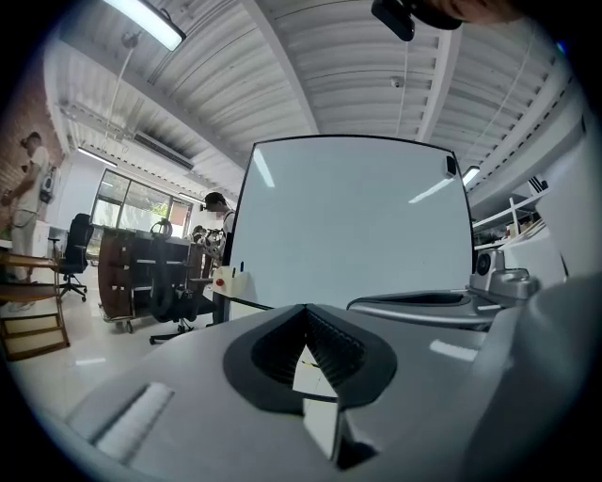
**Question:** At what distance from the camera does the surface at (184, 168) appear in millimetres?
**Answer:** 2360 mm

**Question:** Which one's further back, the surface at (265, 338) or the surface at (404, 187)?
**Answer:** The surface at (404, 187)

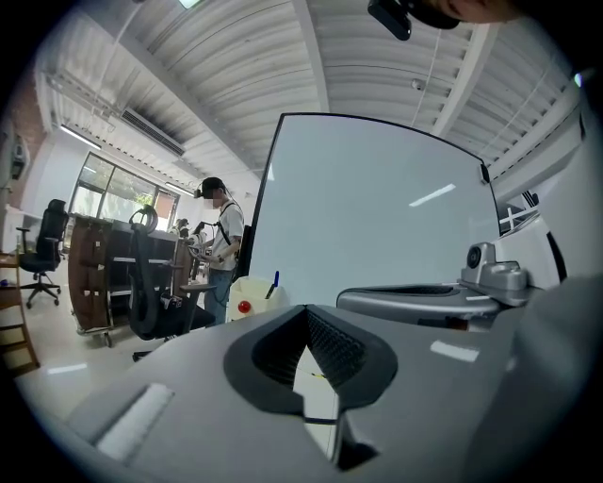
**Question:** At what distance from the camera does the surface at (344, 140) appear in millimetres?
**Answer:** 489 mm

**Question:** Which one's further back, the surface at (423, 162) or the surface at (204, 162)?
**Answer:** The surface at (204, 162)

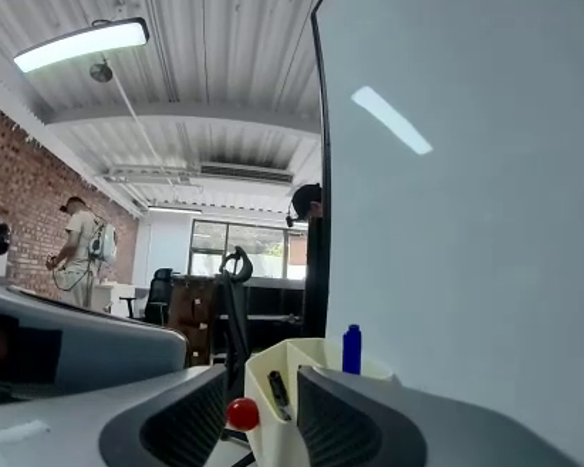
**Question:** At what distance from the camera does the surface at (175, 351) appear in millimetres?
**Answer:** 79 mm

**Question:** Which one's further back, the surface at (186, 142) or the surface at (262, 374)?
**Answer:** The surface at (186, 142)

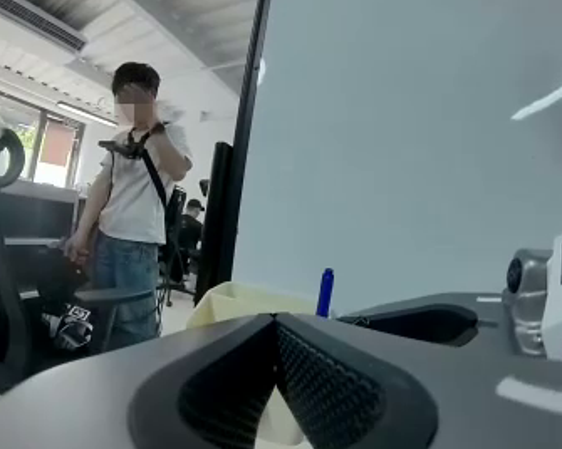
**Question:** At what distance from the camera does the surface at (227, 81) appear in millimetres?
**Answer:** 2853 mm

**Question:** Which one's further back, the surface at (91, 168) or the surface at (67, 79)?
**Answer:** The surface at (91, 168)

